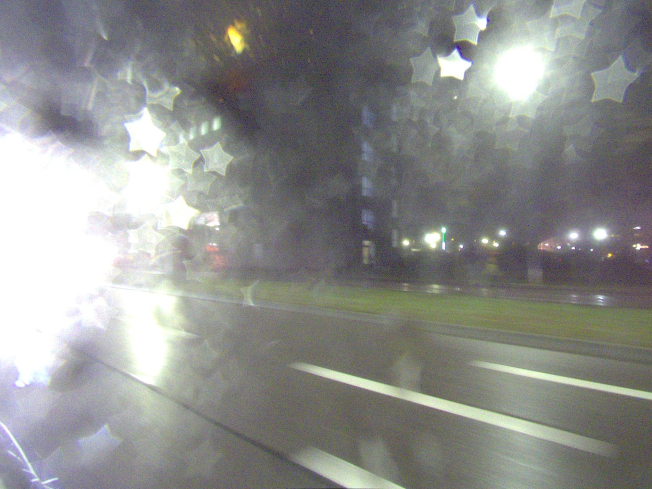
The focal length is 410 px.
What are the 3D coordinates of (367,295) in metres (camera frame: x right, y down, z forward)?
(1.25, 1.50, 12.19)

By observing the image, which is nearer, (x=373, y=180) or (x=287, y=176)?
(x=287, y=176)

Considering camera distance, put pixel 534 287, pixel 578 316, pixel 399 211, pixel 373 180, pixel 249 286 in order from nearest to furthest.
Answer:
pixel 578 316 → pixel 249 286 → pixel 534 287 → pixel 373 180 → pixel 399 211

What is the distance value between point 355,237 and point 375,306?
38067 millimetres

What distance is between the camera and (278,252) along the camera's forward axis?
44.7 m

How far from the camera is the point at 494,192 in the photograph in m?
21.9

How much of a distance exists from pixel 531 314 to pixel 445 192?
623 inches

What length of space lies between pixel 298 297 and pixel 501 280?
55.9 feet

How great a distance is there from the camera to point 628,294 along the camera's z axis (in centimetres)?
1644

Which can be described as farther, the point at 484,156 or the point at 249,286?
the point at 484,156

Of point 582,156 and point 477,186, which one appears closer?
point 582,156

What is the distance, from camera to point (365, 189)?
1949 inches

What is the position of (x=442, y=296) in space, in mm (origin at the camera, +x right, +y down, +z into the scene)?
(3316, 1433, 11458)

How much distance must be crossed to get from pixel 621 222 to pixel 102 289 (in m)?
23.9

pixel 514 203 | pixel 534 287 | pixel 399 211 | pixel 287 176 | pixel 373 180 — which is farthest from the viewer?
pixel 399 211

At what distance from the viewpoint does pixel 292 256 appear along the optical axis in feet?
141

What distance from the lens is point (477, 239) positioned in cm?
5950

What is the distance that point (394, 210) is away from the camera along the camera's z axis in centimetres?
5399

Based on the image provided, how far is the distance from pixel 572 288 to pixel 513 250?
119 ft

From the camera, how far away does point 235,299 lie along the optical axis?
11.4 meters

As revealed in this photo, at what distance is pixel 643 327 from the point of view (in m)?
6.25

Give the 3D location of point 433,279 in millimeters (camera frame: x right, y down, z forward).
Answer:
(6858, 2183, 25717)

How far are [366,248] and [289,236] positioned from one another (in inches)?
321
